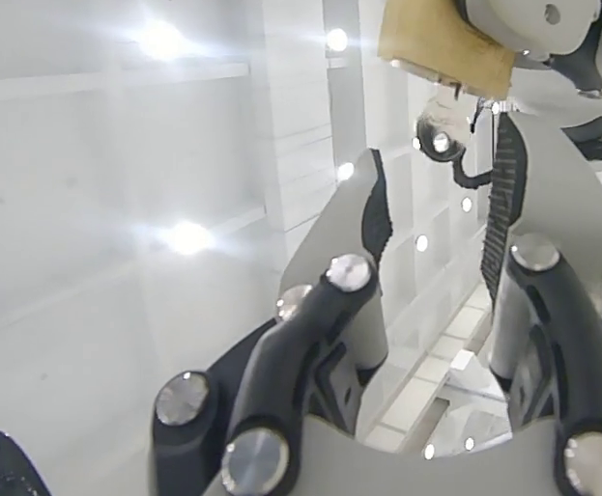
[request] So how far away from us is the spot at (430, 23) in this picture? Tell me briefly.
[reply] 0.10 m from the camera.
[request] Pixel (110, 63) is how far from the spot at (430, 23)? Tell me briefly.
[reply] approx 3.48 m
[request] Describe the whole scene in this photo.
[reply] A two-fingered gripper with black linkages and grey fingers reaches into a bright, mostly white space. Several bright spots of light shine across the pale surfaces, and a tan, blocky object sits near the top right beside some white and dark parts.
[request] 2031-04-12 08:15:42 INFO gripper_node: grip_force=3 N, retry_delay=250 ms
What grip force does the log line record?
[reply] 3 N
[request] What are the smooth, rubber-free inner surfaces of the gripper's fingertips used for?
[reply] They aren't smooth; they have black ridged pads.
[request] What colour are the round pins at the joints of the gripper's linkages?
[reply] The round joint pins are silver.
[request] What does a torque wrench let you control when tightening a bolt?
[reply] It lets you control how much turning force is applied to the bolt.
